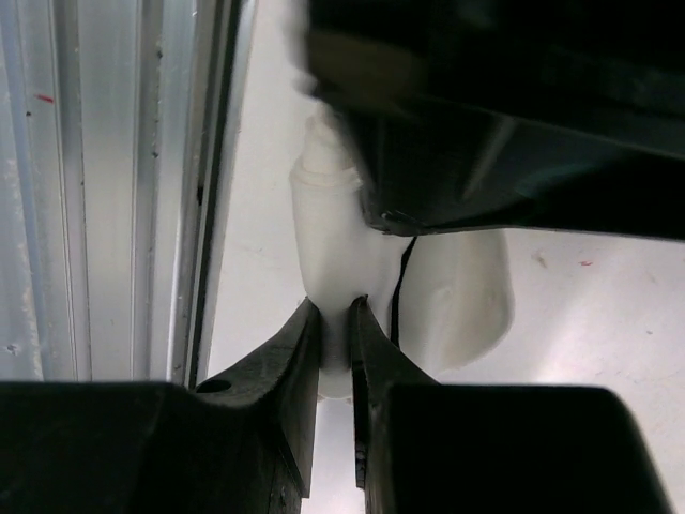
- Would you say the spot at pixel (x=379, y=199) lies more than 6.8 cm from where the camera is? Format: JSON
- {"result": true}
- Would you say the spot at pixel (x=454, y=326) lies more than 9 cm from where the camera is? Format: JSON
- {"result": true}
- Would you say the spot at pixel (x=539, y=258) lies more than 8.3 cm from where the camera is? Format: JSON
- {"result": true}
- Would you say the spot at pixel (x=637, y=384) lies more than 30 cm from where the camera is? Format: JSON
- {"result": false}
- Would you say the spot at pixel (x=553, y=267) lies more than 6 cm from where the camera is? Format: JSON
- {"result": true}
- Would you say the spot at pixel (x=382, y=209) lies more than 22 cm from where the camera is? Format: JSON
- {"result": false}
